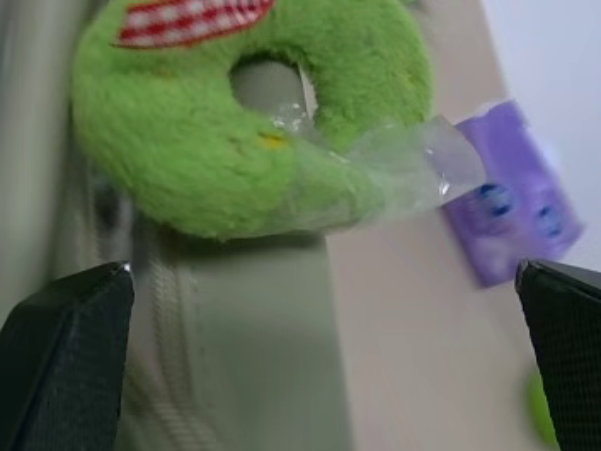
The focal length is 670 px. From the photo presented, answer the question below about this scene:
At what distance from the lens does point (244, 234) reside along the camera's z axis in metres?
0.117

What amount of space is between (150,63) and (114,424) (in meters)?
0.056

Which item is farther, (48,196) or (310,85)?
(310,85)

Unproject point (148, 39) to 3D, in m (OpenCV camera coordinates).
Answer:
(-0.025, -0.030, 0.107)

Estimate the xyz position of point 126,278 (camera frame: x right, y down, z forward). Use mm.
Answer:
(-26, 8, 100)

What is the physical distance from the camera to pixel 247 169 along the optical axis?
0.109m

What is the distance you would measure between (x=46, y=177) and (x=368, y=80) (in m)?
0.067

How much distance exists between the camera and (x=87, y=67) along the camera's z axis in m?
0.104

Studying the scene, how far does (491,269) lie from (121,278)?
1.368 feet

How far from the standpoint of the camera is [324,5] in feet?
0.434

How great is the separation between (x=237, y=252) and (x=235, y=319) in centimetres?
1.2

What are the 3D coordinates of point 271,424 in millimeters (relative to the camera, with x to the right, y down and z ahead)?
(-5, 36, 122)

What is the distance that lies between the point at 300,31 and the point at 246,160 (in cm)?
3.6

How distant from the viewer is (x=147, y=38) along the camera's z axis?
0.107 metres

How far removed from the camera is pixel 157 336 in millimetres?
116

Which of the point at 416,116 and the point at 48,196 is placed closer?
the point at 48,196

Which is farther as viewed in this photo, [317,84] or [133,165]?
[317,84]

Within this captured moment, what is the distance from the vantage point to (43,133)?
0.103 meters

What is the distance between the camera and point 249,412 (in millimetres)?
119

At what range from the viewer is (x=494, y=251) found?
18.84 inches

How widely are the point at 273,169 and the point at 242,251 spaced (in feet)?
0.063
